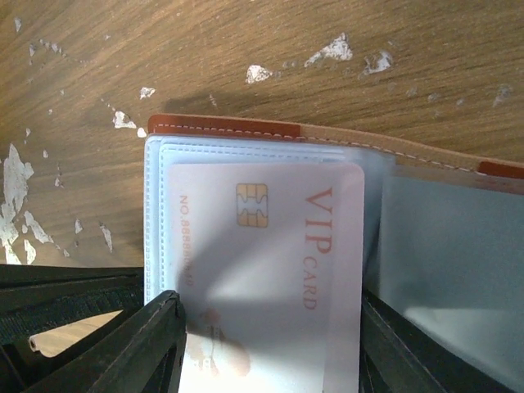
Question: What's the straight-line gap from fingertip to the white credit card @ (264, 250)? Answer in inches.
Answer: 0.9

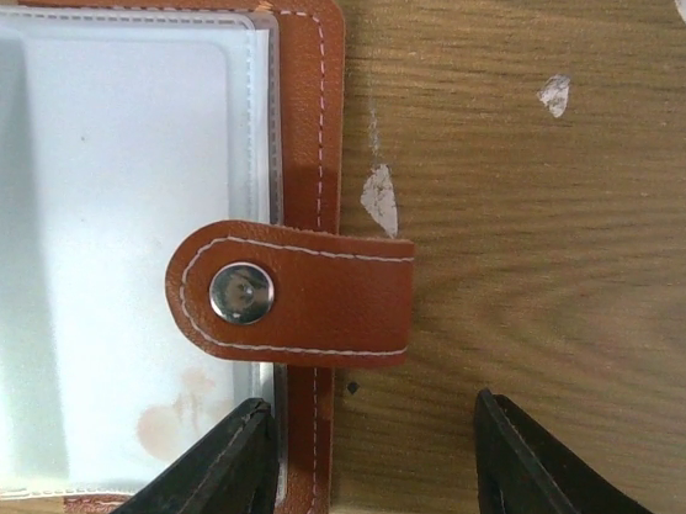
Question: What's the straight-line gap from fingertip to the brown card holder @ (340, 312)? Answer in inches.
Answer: 1.2

